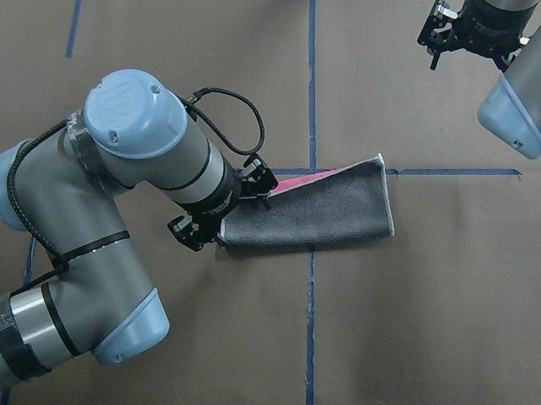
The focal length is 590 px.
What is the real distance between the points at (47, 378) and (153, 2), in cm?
64.0
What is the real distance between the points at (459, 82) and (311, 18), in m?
0.273
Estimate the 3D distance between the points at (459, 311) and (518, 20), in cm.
38.5
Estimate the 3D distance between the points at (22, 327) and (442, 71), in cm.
73.5
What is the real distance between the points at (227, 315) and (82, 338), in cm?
29.5
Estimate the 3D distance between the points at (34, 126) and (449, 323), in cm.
70.0
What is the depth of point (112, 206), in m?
0.561
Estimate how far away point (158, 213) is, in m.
0.871
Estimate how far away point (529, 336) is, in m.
0.813
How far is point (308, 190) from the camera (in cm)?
88.0
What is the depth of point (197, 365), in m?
0.792
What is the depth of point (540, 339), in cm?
81.1
